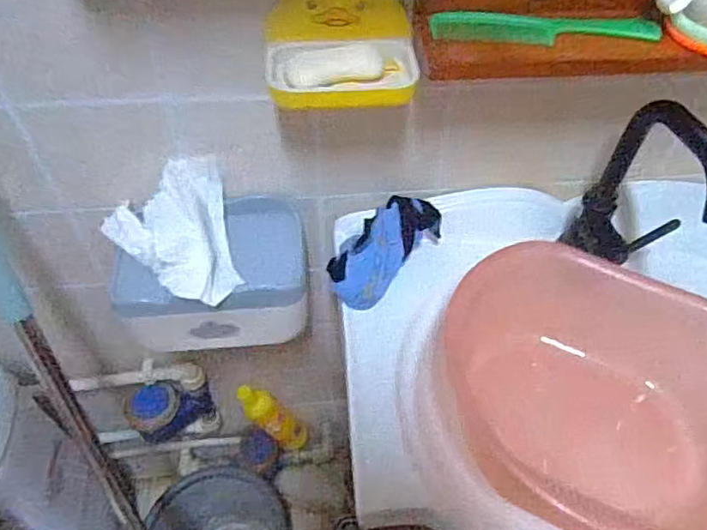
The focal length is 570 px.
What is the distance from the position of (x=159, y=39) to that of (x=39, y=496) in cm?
64.1

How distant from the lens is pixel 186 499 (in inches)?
44.40

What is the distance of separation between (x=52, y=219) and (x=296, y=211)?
29.5cm

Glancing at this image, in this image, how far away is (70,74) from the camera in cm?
56.0

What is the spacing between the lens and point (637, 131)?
57.8 centimetres

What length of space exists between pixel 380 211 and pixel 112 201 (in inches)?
12.87

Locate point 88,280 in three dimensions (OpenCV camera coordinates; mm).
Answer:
(-355, 19, 786)

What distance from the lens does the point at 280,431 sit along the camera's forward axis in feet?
3.610

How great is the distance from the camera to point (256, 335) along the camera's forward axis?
0.708 m

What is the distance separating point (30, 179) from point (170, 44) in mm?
247

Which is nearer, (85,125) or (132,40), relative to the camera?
(132,40)

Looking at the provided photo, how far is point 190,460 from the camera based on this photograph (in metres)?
1.172

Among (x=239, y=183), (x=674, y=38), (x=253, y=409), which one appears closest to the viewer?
(x=674, y=38)

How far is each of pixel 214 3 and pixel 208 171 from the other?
191 millimetres

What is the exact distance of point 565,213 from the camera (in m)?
0.744

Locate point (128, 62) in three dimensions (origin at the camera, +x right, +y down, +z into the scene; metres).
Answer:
(-0.216, -0.195, 0.551)

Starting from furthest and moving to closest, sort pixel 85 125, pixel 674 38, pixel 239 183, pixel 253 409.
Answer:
1. pixel 253 409
2. pixel 239 183
3. pixel 85 125
4. pixel 674 38

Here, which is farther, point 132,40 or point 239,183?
point 239,183

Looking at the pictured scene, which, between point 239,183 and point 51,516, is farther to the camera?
point 51,516

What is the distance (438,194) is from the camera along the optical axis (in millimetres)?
718

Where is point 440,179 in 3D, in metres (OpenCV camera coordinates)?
(0.110, -0.108, 0.713)

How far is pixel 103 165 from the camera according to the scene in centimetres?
66.7

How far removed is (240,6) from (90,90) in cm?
17.7
